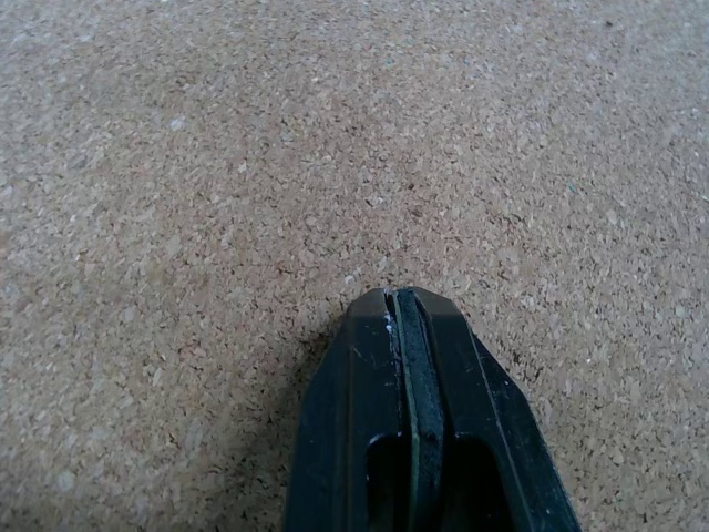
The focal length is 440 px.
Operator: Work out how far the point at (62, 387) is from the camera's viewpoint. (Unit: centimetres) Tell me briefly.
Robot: From the lens, the point at (62, 387) is about 9.2 centimetres away.
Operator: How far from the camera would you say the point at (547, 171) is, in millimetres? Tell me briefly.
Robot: Along the camera's viewing axis, the point at (547, 171) is 128 millimetres out.
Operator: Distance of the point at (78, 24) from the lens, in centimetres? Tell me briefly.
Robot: From the lens, the point at (78, 24) is about 13.4 centimetres away.
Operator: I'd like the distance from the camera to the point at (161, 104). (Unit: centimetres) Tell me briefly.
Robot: In this image, the depth of the point at (161, 104) is roughly 12.5 centimetres.
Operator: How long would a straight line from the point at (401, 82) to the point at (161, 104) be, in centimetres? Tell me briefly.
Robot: Going straight from the point at (401, 82) to the point at (161, 104) covers 7.2 centimetres.
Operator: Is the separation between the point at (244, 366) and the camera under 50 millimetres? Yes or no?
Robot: no
